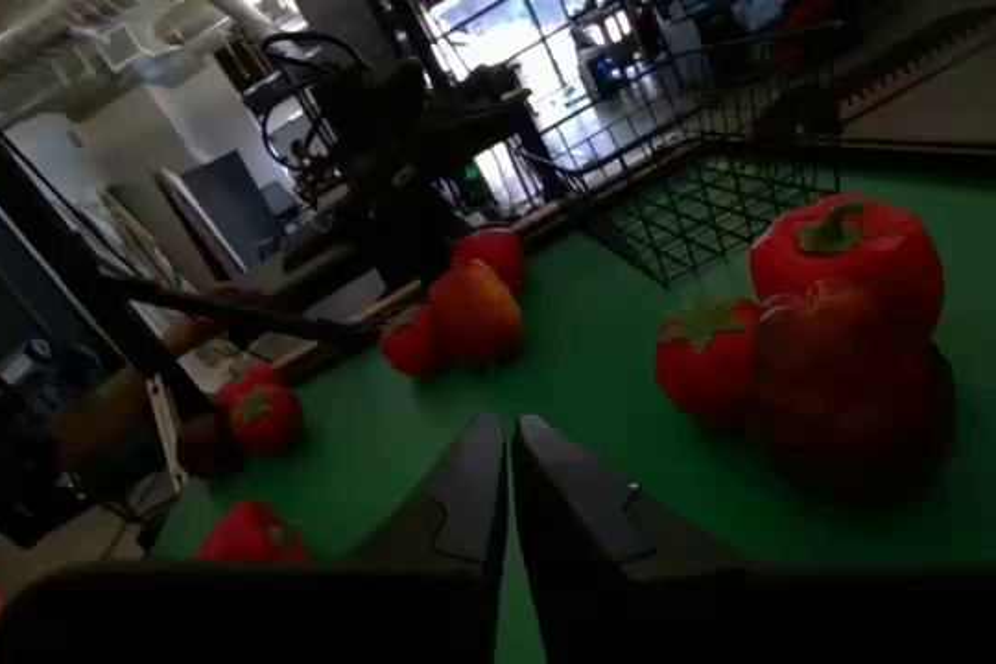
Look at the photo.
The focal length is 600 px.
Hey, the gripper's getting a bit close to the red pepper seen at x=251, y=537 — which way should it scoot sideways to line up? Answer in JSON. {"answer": "left"}
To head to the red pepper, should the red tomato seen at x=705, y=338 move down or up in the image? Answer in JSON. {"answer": "down"}
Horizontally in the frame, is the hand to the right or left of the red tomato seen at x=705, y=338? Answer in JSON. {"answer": "left"}
